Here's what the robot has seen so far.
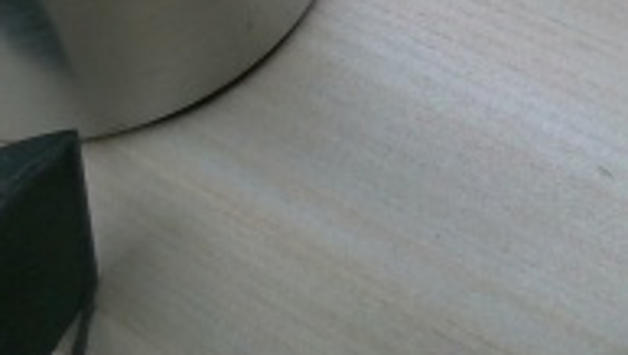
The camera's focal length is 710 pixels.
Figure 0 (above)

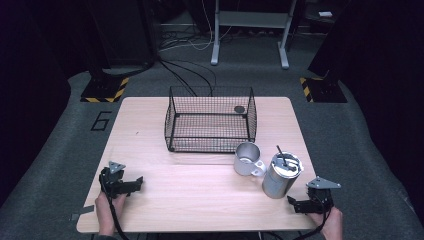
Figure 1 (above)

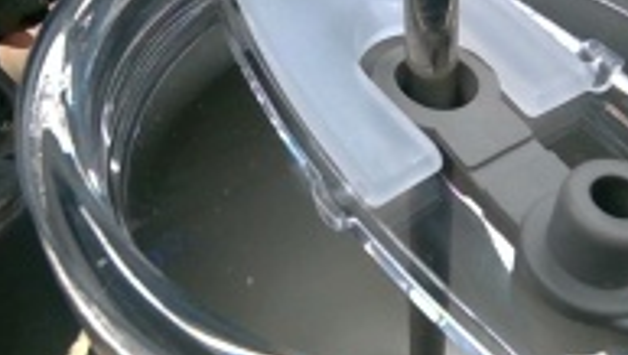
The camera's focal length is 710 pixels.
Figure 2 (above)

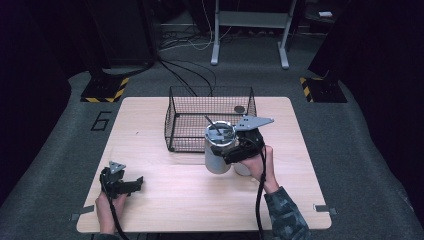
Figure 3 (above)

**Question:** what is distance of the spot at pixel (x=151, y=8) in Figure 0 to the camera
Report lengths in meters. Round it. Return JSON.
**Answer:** {"value_m": 0.08}

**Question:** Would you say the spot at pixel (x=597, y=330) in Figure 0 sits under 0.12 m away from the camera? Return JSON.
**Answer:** {"value": true}

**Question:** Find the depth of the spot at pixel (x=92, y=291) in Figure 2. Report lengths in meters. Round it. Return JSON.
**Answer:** {"value_m": 0.07}

